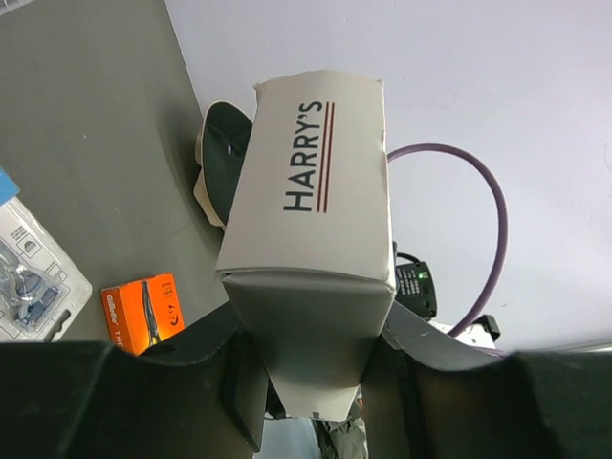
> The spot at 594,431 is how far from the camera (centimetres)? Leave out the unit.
2.9
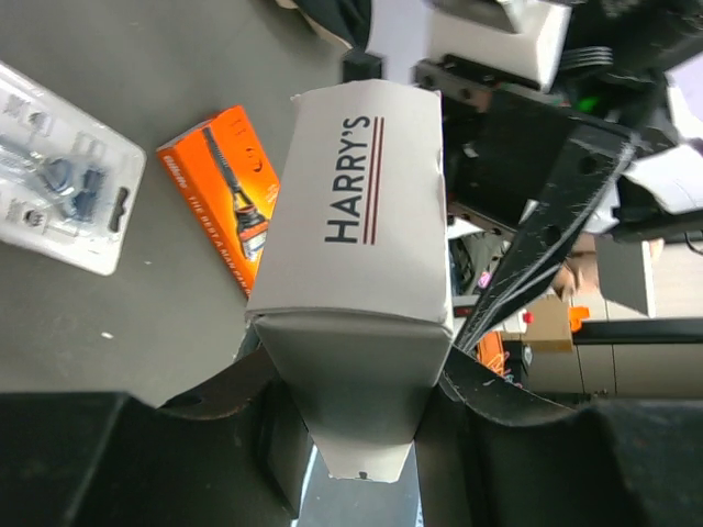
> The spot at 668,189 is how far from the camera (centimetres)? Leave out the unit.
39.1
